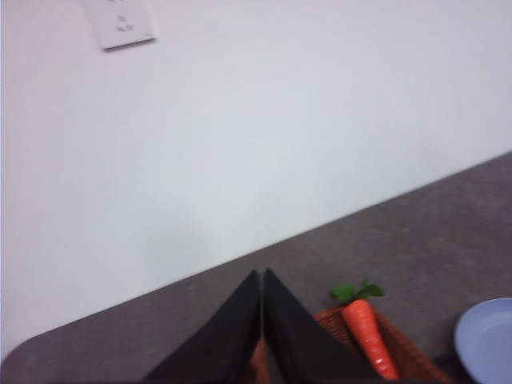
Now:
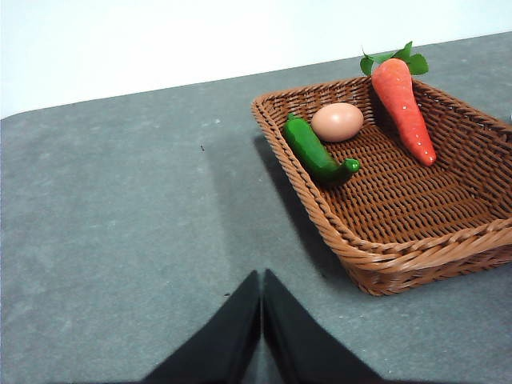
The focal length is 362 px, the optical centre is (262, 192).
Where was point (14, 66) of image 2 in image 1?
[21, 304]
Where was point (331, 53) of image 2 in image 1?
[298, 229]
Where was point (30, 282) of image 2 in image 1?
out of view
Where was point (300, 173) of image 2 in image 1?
out of view
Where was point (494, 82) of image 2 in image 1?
[436, 265]
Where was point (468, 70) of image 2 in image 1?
[413, 246]
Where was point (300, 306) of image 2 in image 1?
on the gripper
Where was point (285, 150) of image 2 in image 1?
out of view
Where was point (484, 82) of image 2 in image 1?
[429, 265]
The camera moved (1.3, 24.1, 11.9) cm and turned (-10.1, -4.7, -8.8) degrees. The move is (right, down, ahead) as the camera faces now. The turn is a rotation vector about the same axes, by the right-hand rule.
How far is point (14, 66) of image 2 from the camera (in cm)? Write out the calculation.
Same point in image 1: (21, 304)
Lens distortion: small
With the camera's turn undone = (21, 304) rotated by (10.1, 4.7, 8.8) degrees = (59, 201)
Parallax in y = 201 - 66 = 135 px
Pixels from centre = 201 - 192 = 9 px
Depth = (focal length * move down - pixels from centre * move ahead) / parallax = (362 * 24.1 - 9 * 11.9) / 135 = (8724.2 - 107.1) / 135 = 8617.1 / 135 = 63.8 cm
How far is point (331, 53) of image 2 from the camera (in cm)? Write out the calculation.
Same point in image 1: (298, 229)
Lens distortion: small
With the camera's turn undone = (298, 229) rotated by (10.1, 4.7, 8.8) degrees = (327, 173)
Parallax in y = 173 - 53 = 120 px
Pixels from centre = 173 - 192 = -19 px
Depth = (focal length * move down - pixels from centre * move ahead) / parallax = (362 * 24.1 - (-19) * 11.9) / 120 = (8724.2 - (-226.1)) / 120 = 8950.3 / 120 = 74.6 cm
